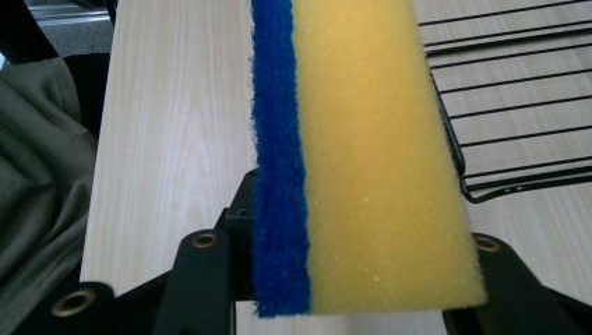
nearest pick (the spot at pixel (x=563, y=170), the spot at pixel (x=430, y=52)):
spot at pixel (x=563, y=170)
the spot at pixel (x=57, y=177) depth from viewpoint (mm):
294
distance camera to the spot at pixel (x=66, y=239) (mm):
283
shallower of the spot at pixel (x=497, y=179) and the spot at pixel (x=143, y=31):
spot at pixel (x=497, y=179)
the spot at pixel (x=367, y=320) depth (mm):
169
